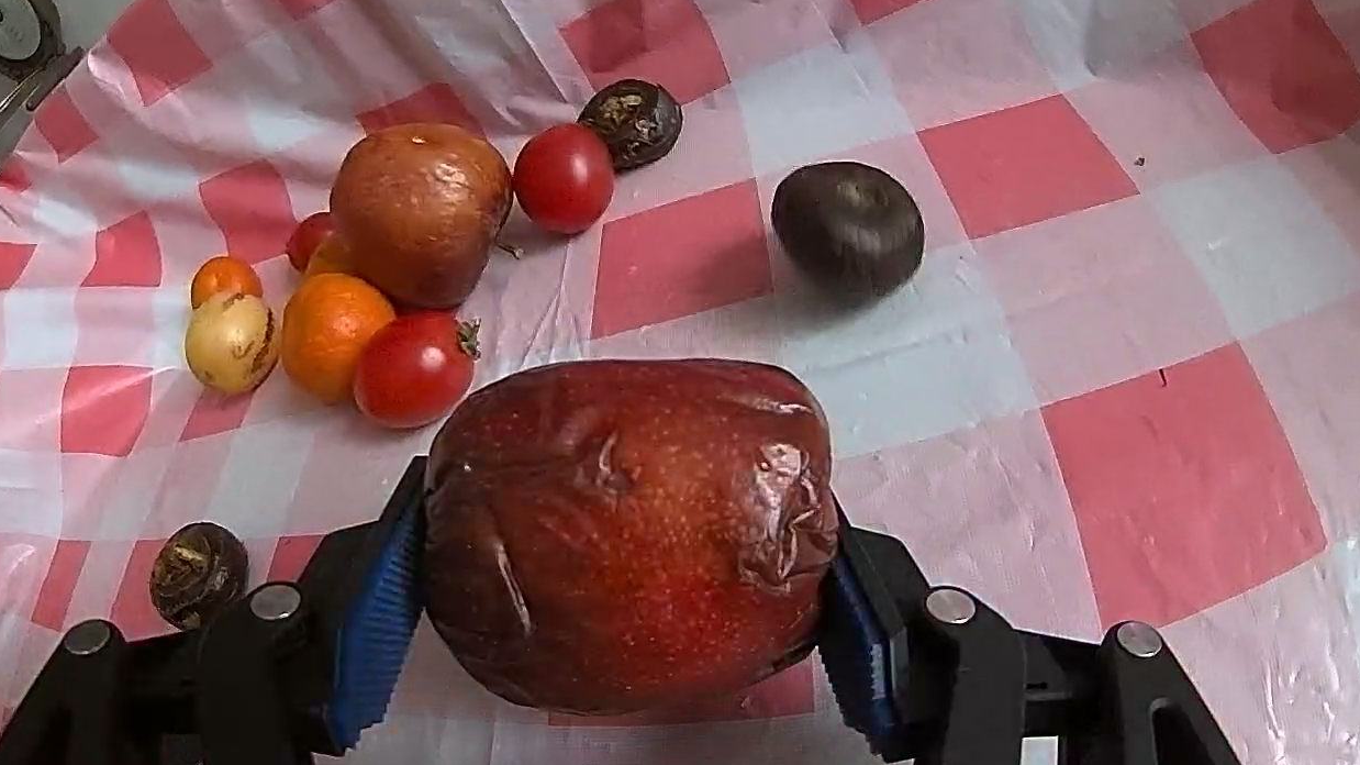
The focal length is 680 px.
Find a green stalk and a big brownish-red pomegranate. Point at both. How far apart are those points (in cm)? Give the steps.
Green stalk: pixel (468, 336), depth ≈ 19.9 cm
Big brownish-red pomegranate: pixel (421, 214), depth ≈ 20.6 cm
Gap across the image ≈ 4.2 cm
Depth gap = 20.6 − 19.9 = 0.7 cm
Distance = √(gap across the image² + depth gap²) = √(4.2² + 0.7²) = 4.3 cm
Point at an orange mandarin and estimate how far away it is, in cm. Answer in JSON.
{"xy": [332, 333], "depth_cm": 20.7}
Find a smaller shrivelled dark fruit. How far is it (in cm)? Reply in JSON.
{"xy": [632, 122], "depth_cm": 24.3}
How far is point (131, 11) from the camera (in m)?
0.246
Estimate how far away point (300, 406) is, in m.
0.246
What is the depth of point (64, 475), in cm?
28.1
